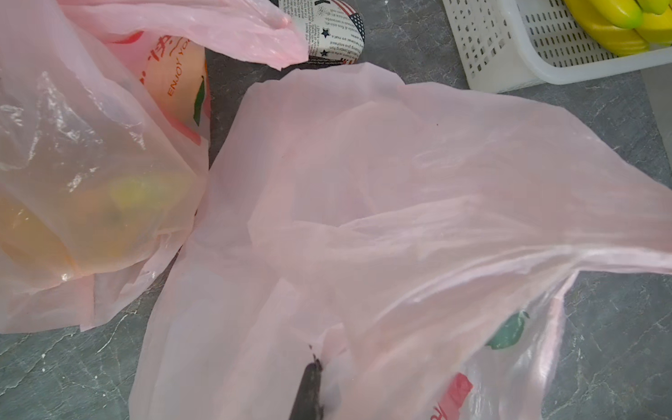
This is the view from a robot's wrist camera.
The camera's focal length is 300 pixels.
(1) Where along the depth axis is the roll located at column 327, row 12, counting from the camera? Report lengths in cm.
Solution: 29.0
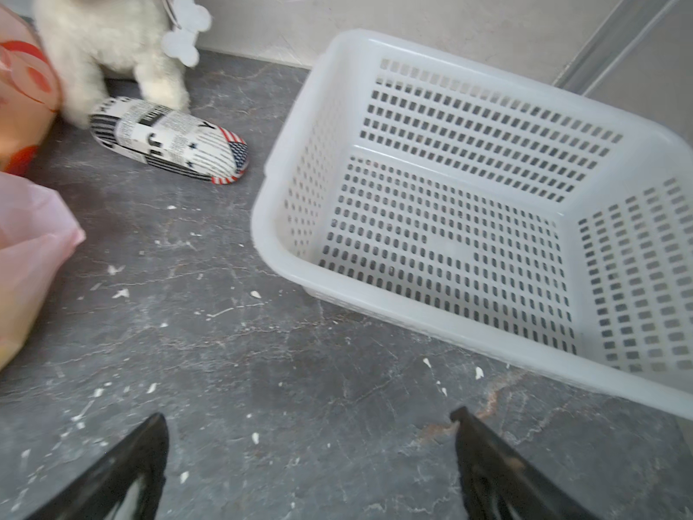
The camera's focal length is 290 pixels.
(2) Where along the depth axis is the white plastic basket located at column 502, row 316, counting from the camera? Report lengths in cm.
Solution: 29.4
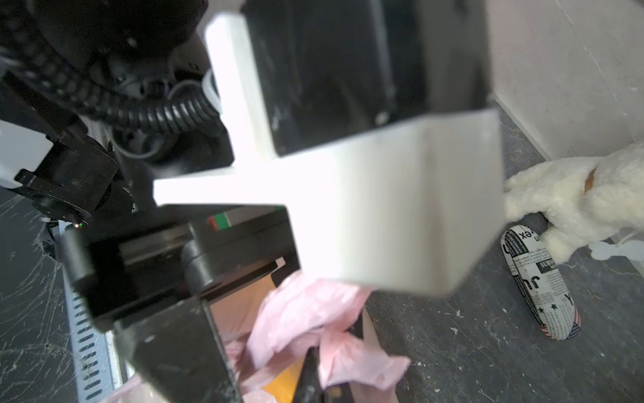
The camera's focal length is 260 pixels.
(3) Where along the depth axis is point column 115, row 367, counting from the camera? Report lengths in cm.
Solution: 32.7
